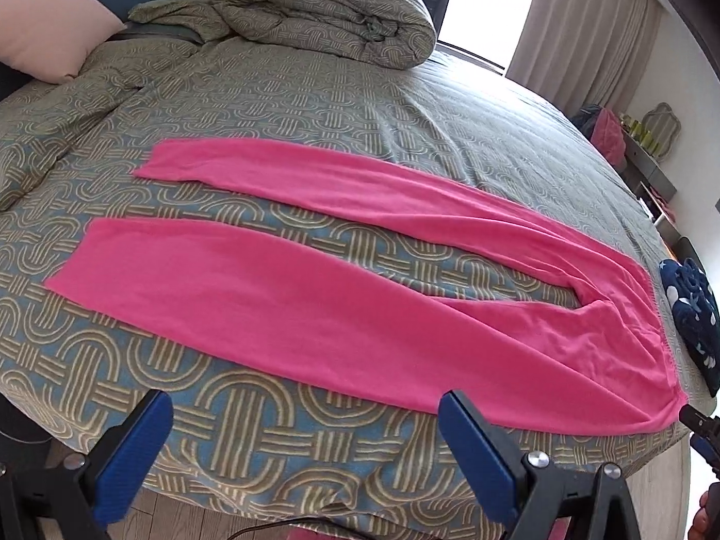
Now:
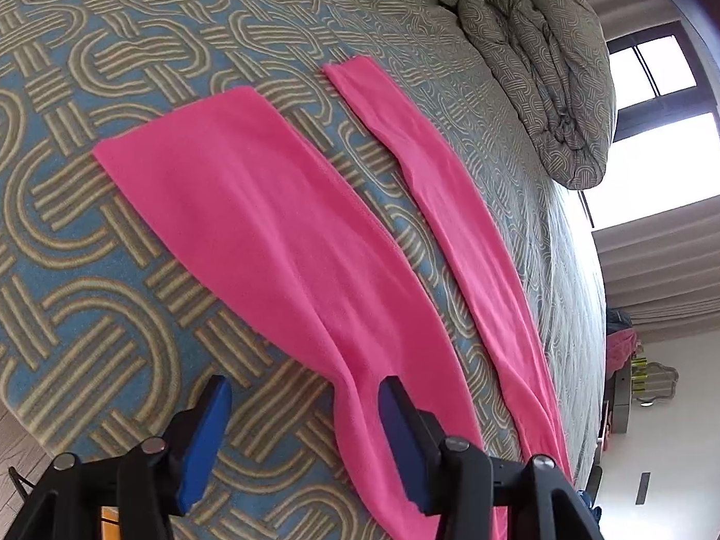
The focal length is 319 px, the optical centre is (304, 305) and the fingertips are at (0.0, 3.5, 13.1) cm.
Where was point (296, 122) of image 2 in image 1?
[131, 214]
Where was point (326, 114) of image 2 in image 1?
[147, 196]
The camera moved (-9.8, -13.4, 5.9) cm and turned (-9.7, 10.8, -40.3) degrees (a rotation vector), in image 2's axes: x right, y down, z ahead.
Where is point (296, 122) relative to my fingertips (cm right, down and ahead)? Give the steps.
Match in image 1: (131, 214)
Lens distortion: too large to triangulate
Depth ≈ 16.9 cm
Right of the camera ≈ -0.4 cm
Down from the camera ≈ -11.0 cm
Offset = (right, down, depth) - fingertips = (-0.4, -11.0, 16.9) - (0.0, 3.5, 13.1) = (-0.4, -14.5, 3.8) cm
Between the fingers? no
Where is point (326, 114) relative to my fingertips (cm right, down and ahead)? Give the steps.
Match in image 1: (147, 196)
Lens distortion: too large to triangulate
Depth ≈ 18.5 cm
Right of the camera ≈ 1.5 cm
Down from the camera ≈ -12.7 cm
Offset = (right, down, depth) - fingertips = (1.5, -12.7, 18.5) - (0.0, 3.5, 13.1) = (1.5, -16.2, 5.4) cm
Between the fingers? no
